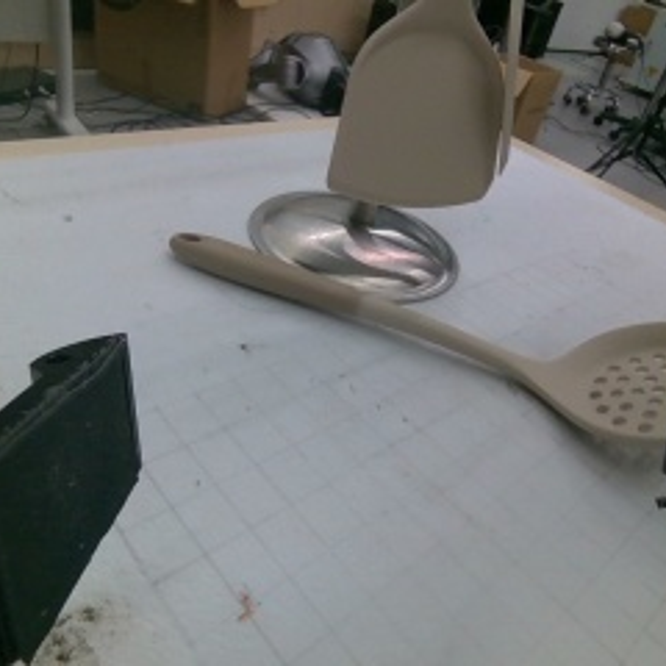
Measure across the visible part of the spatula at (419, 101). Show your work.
Real size ≈ 8.4 cm
Endpoints: (348, 91), (499, 113)
Size in pixels = sqrt((499 - 348)^2 + (113 - 91)^2) = 153 px
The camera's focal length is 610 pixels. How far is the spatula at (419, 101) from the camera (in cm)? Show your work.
Depth = focal length * real size / size in pixels = 610 * 8.4 / 153 = 33.5 cm
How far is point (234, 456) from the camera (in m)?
0.254
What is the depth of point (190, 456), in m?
0.249
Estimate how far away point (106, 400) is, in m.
0.078
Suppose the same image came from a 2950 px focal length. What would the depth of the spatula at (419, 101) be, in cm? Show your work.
Depth = focal length * real size / size in pixels = 2950 * 8.4 / 153 = 162.0 cm
